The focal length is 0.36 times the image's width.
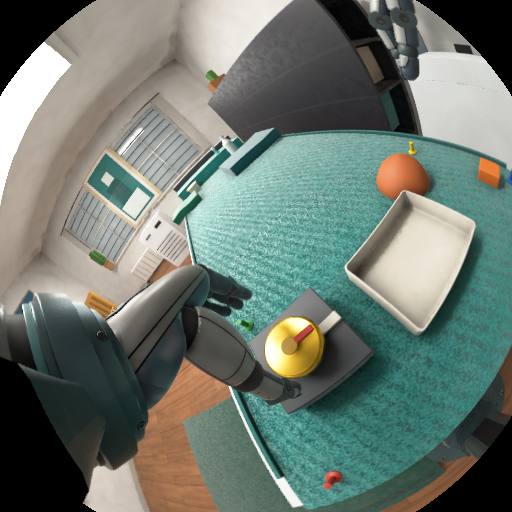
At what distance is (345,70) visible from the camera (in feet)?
1.598

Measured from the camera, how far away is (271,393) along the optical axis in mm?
89

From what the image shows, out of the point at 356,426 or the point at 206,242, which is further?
the point at 206,242

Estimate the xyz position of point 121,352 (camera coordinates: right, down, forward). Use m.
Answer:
(-0.041, 0.029, 0.039)

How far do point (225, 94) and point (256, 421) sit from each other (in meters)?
2.444

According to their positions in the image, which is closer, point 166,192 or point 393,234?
point 393,234

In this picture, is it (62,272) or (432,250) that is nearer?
(432,250)

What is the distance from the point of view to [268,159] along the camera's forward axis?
0.737 meters

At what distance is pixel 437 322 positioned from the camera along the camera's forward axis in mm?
132

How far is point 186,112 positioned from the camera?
8.244ft

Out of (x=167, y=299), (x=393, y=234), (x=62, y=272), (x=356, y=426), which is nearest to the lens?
(x=167, y=299)

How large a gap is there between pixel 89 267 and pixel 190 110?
13.316 ft

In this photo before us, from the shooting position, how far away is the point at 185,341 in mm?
67

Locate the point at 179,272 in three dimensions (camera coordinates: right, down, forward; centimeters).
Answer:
(-4.5, 1.0, 10.0)

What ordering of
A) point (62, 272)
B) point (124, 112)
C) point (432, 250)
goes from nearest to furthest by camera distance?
point (432, 250)
point (124, 112)
point (62, 272)

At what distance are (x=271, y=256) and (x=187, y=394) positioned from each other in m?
1.794

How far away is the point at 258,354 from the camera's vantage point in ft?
0.727

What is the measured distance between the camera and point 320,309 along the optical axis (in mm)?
206

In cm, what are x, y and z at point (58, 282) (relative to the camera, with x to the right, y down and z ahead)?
(-445.4, 59.8, 231.5)

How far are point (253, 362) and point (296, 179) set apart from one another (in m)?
0.514

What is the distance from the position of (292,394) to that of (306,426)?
0.155m

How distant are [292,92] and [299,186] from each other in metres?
1.078

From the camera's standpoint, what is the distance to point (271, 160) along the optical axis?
707mm
